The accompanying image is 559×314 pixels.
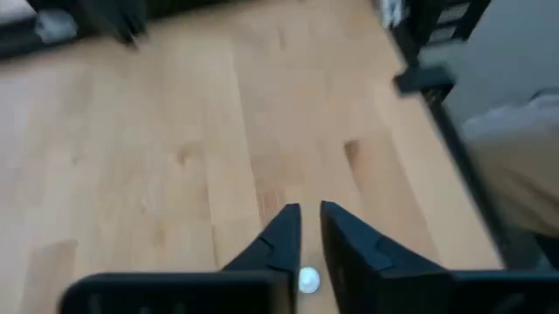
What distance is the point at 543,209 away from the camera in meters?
0.450

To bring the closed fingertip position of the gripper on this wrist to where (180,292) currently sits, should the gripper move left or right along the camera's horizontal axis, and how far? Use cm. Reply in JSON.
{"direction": "left", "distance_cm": 2.3}

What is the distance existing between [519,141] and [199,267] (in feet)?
1.764

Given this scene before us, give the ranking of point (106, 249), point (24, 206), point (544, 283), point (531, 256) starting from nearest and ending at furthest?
point (544, 283), point (531, 256), point (106, 249), point (24, 206)

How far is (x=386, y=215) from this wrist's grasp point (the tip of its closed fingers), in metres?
0.170

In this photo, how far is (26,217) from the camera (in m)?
0.310

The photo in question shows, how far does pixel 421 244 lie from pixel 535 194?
365 mm

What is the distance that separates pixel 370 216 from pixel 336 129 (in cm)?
9.7

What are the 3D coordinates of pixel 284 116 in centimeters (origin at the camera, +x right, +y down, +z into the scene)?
(0.3, -4.9, 31.7)

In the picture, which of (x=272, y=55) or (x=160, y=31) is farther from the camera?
(x=160, y=31)

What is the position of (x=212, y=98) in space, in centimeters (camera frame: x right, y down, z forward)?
(-8.4, -7.5, 34.4)

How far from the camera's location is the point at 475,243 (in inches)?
9.19

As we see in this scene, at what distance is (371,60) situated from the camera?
333 mm

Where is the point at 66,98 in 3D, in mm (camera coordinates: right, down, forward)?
(-294, -86, 383)

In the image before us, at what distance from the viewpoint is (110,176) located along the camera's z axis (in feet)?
1.040

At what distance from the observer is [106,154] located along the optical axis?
331 millimetres

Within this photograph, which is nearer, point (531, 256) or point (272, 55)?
point (531, 256)

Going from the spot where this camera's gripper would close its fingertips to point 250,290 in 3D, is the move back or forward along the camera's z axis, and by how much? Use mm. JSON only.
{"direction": "back", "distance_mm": 74}

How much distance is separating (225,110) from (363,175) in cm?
17.3

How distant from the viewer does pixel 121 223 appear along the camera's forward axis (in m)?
0.290

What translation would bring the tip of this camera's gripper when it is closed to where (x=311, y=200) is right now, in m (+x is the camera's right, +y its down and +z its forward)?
(0.018, 0.019, 0.161)

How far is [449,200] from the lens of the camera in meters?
0.251

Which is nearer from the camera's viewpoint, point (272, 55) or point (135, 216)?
point (135, 216)

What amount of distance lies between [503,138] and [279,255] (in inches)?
22.16

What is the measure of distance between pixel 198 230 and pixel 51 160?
220 mm

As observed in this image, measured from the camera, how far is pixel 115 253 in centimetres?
27.7

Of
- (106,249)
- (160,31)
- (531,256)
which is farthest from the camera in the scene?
(160,31)
